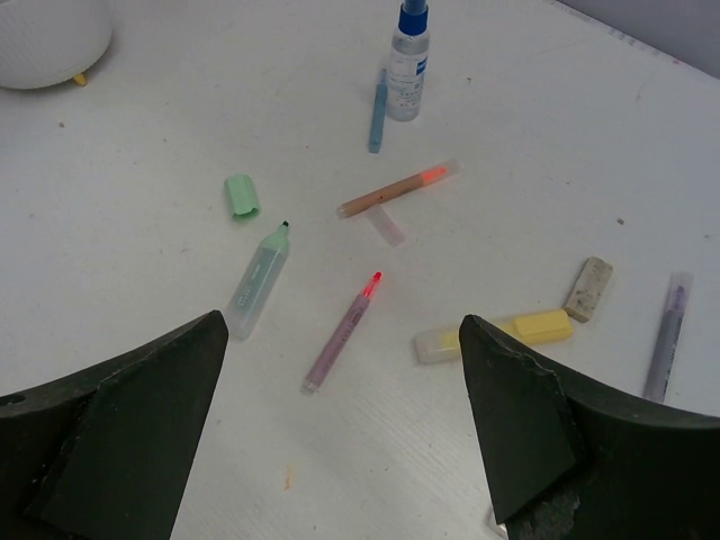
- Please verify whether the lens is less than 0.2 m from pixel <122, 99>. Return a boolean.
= False
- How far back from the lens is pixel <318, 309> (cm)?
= 34.5
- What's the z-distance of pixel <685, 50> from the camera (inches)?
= 19.0
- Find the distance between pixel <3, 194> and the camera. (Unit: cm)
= 39.0
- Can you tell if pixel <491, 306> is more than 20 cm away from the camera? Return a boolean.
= True
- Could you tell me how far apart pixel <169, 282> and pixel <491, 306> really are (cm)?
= 25.8
